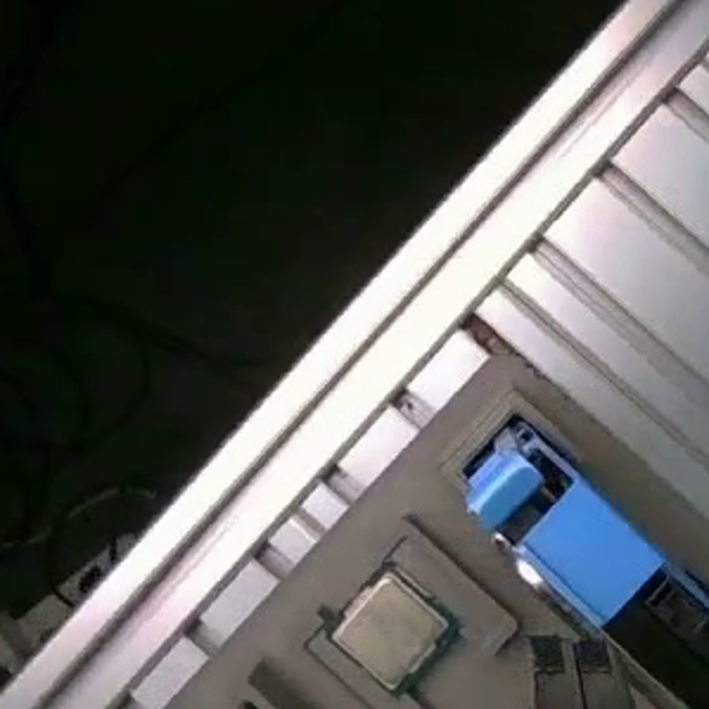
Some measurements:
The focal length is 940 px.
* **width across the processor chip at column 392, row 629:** 35 millimeters
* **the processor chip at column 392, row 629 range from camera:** 343 millimeters
